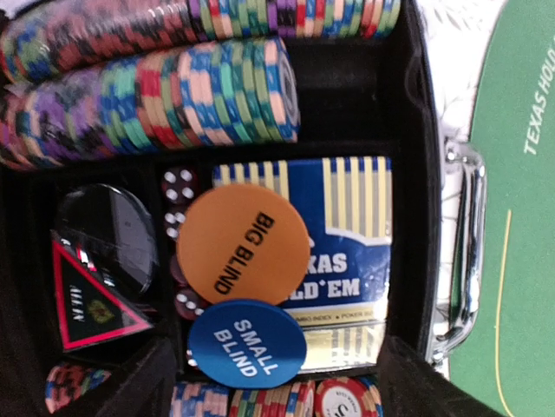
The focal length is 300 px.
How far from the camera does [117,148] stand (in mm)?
99

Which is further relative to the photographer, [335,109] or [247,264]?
[335,109]

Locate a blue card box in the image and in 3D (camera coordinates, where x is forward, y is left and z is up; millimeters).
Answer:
(351,248), at (107, -28, -16)

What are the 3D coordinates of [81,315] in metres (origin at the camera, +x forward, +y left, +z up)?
(0.115, 0.094, -0.054)

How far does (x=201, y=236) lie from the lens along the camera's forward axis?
4.03 inches

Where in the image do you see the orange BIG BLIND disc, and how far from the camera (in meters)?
(247, 245), 0.103 meters

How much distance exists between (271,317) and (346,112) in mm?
91

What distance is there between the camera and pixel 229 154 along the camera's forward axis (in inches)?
4.23

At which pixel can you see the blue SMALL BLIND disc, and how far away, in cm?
(247, 343), 10.6 cm

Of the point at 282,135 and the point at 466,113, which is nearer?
the point at 282,135

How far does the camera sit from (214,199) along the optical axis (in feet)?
0.331

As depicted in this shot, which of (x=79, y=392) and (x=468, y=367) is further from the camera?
(x=468, y=367)

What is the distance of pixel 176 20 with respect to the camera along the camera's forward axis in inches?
3.54

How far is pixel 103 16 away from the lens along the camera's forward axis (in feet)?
0.280

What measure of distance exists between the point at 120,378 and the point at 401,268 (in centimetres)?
10.4

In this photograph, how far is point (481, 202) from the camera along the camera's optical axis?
12.1cm

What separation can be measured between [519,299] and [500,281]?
0.026 meters

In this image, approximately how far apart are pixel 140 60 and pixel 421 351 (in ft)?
0.506

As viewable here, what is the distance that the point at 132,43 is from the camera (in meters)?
0.096

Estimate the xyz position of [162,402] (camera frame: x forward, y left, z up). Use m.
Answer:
(0.078, 0.038, -0.066)
